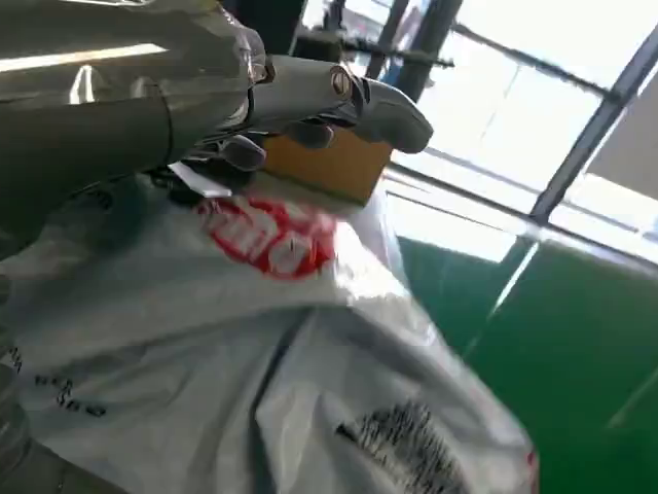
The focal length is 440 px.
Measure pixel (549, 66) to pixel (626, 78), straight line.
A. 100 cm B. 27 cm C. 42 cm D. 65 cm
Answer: C
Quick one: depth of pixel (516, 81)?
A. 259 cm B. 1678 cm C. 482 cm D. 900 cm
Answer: A
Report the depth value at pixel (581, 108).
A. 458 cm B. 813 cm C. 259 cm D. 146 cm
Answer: C
